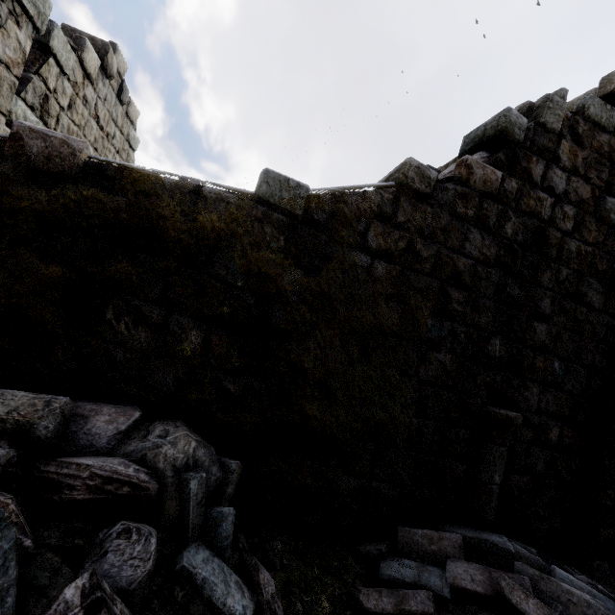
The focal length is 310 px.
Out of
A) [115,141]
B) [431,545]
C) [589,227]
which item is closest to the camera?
[431,545]

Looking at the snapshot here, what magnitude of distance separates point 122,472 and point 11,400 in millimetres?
928

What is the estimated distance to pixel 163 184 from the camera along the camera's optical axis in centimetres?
295

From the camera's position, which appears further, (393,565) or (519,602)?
(393,565)

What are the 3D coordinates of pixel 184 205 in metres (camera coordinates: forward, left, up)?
(3.04, 1.21, 1.01)

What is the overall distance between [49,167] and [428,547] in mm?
5217

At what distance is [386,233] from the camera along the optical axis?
11.8ft

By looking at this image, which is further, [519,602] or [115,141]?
[115,141]

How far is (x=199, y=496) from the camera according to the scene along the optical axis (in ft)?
7.75

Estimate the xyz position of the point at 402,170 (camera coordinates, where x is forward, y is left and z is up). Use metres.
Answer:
(3.66, -1.13, 1.63)

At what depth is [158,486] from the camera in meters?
2.10

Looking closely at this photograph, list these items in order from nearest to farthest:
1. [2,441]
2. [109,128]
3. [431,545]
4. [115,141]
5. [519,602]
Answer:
[2,441], [519,602], [431,545], [109,128], [115,141]

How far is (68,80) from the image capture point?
474 centimetres

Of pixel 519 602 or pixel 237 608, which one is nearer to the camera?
pixel 237 608

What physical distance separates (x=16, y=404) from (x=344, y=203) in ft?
10.9

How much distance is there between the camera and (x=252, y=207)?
3238 mm

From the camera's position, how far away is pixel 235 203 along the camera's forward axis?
3188 millimetres

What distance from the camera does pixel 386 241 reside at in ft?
11.8

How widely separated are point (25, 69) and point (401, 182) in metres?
5.11

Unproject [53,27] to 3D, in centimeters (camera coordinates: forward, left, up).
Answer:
(411, 340, 375)

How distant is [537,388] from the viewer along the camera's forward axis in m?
4.25

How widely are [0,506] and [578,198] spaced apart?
6479 millimetres

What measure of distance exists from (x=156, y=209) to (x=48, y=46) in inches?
137
